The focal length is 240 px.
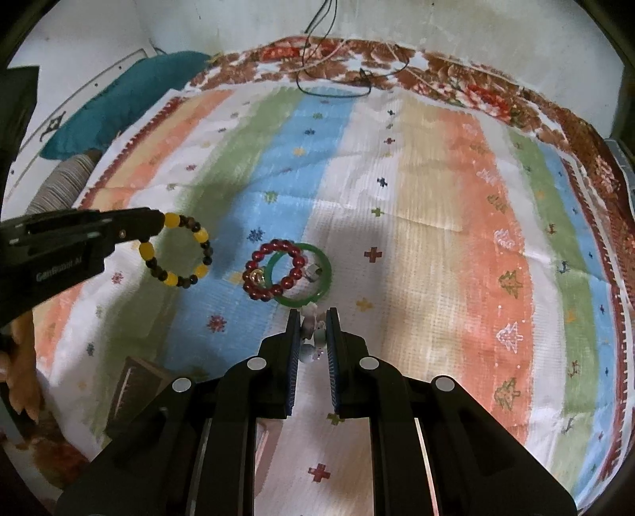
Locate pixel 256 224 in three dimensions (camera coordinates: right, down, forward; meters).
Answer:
(-0.077, -0.045, 0.301)

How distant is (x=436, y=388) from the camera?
60 millimetres

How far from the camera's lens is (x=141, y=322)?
9.19 inches

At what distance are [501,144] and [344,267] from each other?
1.561 ft

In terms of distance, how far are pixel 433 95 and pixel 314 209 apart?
51.1 cm

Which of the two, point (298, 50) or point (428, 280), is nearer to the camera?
point (428, 280)

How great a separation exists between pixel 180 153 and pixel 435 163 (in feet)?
1.560

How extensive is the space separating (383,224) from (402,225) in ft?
0.078

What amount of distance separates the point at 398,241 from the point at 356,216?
60mm

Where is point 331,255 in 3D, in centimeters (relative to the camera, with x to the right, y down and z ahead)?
(1.7, -0.5, 27.0)

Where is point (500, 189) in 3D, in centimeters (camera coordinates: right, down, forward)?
(31.0, -11.9, 31.5)

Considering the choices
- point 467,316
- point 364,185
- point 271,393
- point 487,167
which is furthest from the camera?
point 487,167

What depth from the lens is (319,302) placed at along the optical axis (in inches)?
9.60

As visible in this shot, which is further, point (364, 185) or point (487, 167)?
point (487, 167)

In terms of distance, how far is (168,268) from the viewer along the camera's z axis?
0.274 meters

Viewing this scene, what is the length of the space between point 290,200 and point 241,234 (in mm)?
78

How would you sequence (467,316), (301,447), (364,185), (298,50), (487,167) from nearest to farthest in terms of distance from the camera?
(301,447) < (467,316) < (364,185) < (487,167) < (298,50)

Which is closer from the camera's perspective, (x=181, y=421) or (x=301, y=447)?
(x=181, y=421)

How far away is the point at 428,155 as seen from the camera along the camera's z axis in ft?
1.153

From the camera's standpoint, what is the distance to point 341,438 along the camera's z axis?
175 millimetres

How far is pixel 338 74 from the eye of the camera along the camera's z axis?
540 millimetres

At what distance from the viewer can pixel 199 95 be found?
1.844ft

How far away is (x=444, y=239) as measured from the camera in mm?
270
